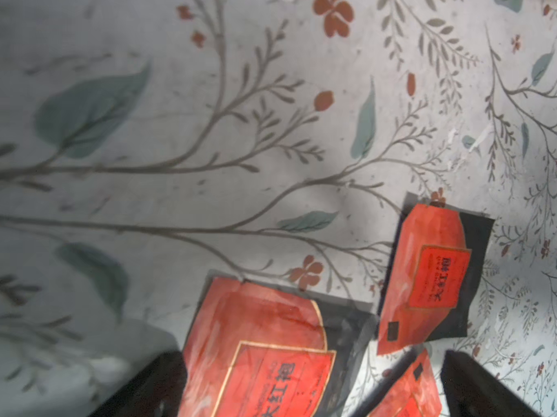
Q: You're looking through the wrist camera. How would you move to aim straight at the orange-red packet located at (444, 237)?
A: Right by 7.9 centimeters, up by 0.2 centimeters
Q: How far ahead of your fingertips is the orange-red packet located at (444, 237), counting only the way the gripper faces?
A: 7.4 centimeters
